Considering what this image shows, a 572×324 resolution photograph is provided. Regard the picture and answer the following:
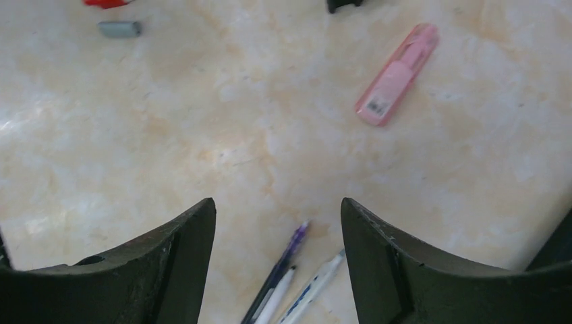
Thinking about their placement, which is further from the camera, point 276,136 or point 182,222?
point 276,136

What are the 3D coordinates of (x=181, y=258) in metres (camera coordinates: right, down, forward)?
(-0.035, 0.031, 0.097)

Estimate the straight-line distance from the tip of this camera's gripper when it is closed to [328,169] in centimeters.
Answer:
9.8

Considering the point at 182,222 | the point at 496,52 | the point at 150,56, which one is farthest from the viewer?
the point at 150,56

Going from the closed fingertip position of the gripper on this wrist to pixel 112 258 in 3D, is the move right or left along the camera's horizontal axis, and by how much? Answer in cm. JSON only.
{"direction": "left", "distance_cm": 4.0}

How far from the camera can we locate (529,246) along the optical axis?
0.225 m

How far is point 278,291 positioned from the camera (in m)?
0.238

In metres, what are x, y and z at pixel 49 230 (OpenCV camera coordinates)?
(-0.216, 0.061, 0.263)

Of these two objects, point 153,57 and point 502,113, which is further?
point 153,57

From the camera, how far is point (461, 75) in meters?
0.225

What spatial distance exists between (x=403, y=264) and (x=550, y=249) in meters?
0.219

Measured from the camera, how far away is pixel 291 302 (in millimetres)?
244

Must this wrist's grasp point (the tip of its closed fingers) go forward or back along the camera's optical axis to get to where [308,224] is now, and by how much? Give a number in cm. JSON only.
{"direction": "forward", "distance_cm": 9.2}

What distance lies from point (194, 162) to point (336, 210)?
12.5 cm

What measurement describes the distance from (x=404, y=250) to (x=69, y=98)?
29.6cm

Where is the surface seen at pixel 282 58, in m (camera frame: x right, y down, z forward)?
(-0.003, -0.086, 0.237)

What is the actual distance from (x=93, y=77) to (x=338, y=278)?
10.70 inches

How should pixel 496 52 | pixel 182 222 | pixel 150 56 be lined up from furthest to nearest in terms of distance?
1. pixel 150 56
2. pixel 496 52
3. pixel 182 222

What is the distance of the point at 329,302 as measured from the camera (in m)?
0.241

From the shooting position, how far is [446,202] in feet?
0.753

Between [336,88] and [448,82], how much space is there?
8.7cm

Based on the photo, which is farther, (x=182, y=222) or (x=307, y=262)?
(x=307, y=262)

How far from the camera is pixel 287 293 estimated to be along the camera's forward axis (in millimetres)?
244

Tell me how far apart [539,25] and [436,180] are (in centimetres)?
13.9

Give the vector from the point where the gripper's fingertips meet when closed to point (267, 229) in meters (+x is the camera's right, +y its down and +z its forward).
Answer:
(-0.012, 0.034, 0.095)

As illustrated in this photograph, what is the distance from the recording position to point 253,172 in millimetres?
243

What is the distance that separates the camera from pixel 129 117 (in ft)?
0.825
